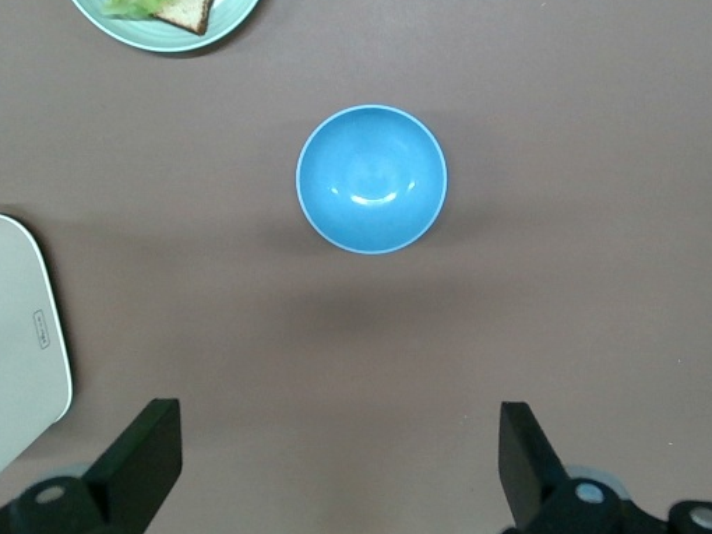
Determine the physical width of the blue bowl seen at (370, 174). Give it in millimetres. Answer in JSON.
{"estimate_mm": 135}
